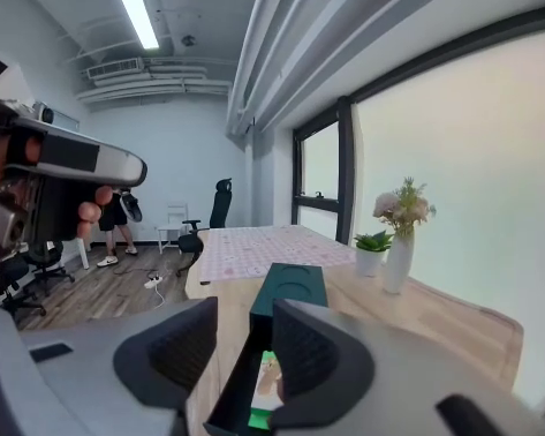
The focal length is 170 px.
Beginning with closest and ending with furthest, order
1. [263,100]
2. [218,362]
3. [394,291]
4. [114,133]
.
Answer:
[218,362] → [394,291] → [263,100] → [114,133]

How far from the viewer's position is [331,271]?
2.089 ft

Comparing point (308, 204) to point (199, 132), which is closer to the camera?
point (308, 204)

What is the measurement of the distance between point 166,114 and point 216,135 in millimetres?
985

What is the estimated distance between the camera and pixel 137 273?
171.7 centimetres

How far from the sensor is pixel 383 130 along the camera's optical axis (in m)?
1.029

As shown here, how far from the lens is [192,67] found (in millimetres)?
1976

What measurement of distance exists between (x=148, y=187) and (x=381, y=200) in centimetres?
327.7

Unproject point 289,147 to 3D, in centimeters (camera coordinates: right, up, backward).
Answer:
(23.5, 90.2, -214.4)

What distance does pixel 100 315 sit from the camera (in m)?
0.936

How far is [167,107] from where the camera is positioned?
94.34 inches

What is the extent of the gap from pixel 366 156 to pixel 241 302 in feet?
4.242

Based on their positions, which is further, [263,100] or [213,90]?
[213,90]

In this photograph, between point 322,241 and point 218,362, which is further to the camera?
point 322,241

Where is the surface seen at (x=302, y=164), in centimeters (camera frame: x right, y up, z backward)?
(38.2, 66.5, -213.2)

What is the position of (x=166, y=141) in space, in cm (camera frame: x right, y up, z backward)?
(-180.3, 134.2, -250.9)

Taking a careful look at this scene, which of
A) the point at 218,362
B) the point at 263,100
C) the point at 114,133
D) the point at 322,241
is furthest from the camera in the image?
the point at 114,133

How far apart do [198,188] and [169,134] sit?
3.618 ft

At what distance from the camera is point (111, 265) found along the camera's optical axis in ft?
5.806

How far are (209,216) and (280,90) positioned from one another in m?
2.294

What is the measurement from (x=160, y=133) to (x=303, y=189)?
2.576m

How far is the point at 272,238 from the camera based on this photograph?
104.9cm

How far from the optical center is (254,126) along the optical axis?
8.287 feet
